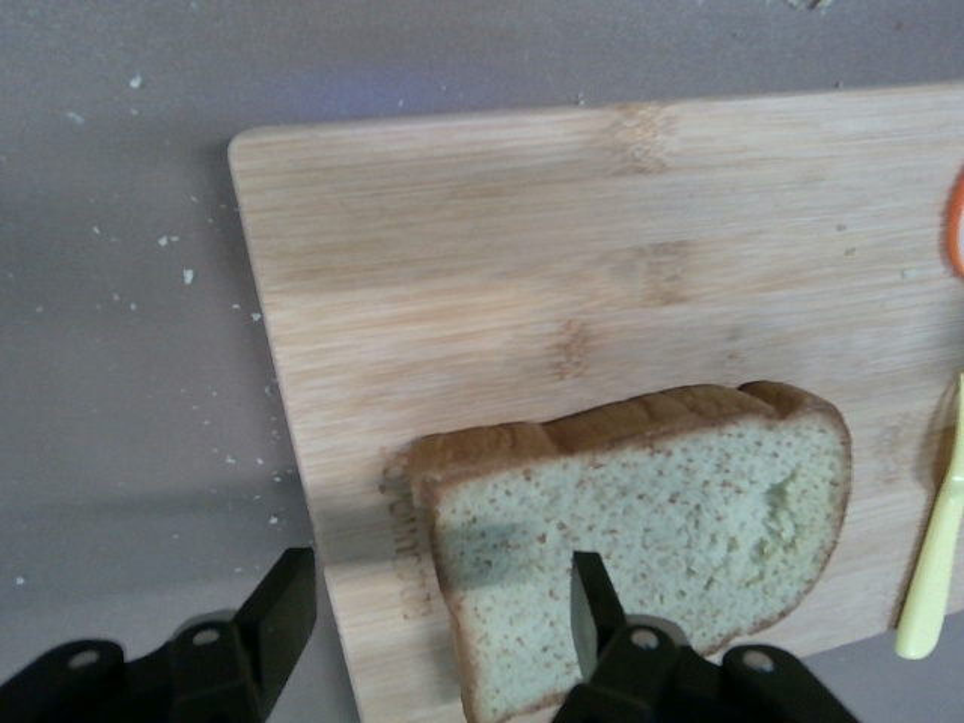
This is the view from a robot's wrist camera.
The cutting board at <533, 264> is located 0.090 m from the end effector's fingertips.
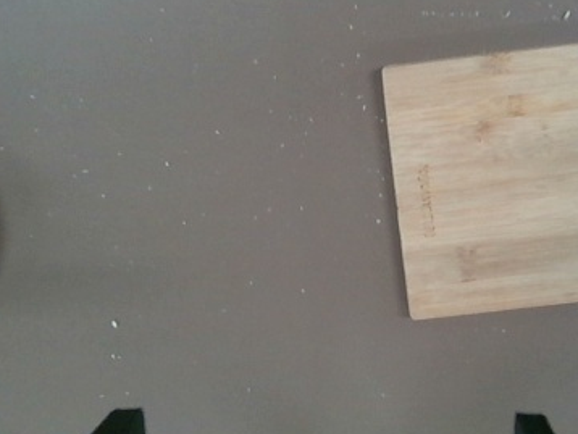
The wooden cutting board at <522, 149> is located 0.414 m from the end effector's fingertips.
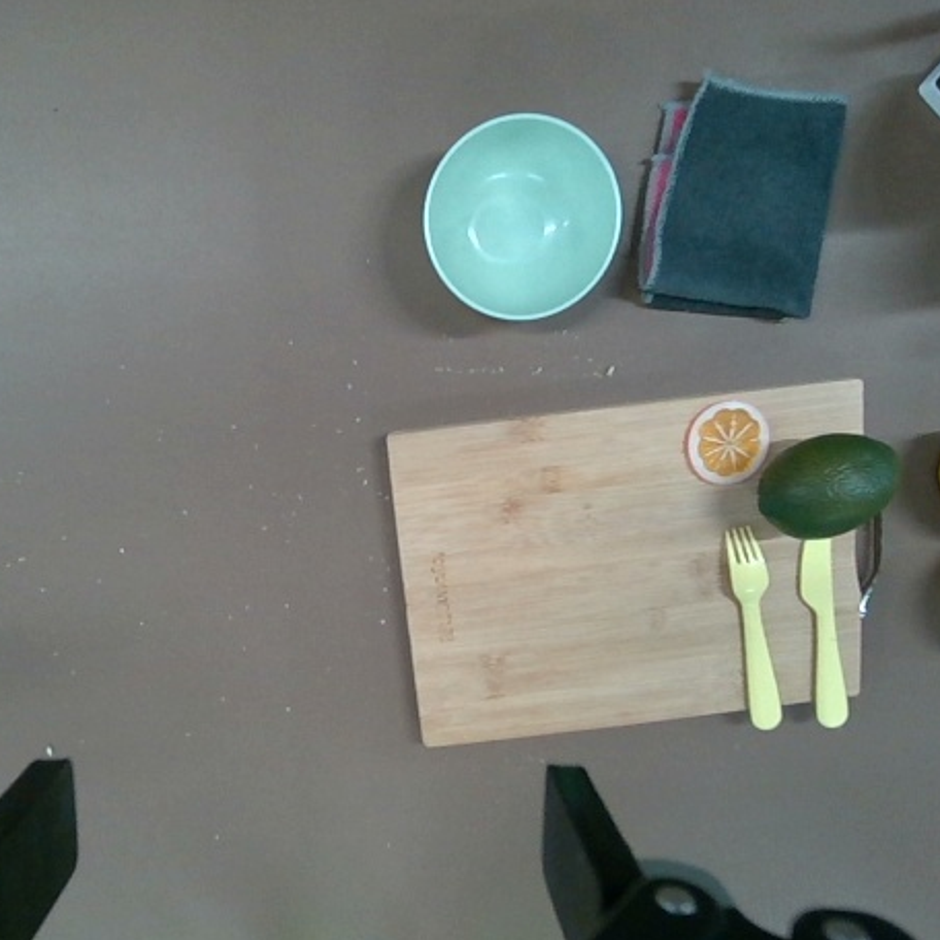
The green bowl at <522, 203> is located 0.442 m from the end effector's fingertips.
